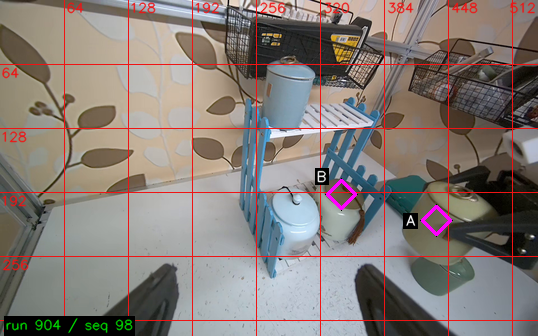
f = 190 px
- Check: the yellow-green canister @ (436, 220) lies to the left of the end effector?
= No.
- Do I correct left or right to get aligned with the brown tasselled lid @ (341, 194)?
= right
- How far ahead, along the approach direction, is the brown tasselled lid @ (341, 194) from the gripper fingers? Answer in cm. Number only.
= 31.6
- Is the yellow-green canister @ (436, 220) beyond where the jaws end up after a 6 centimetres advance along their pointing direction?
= Yes.
